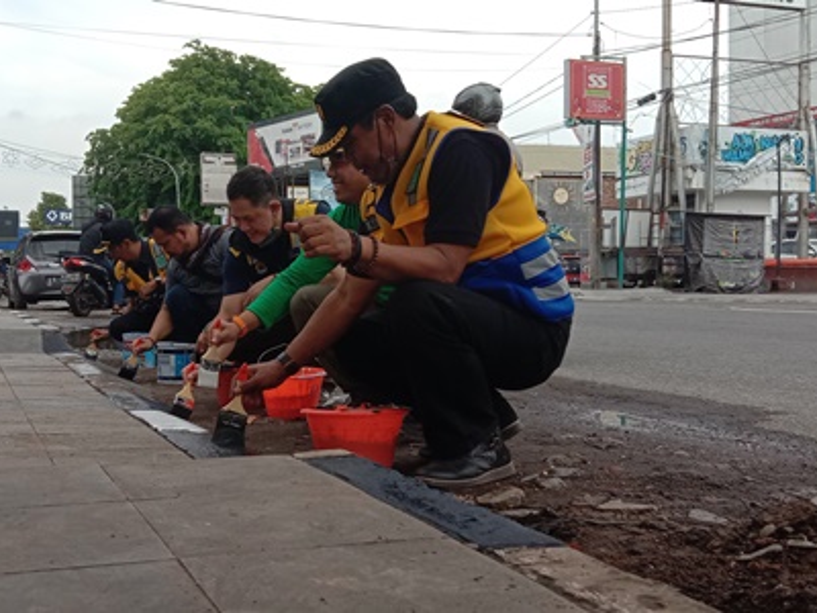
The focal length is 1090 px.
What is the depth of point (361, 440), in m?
3.455
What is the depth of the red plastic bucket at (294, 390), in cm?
455.9
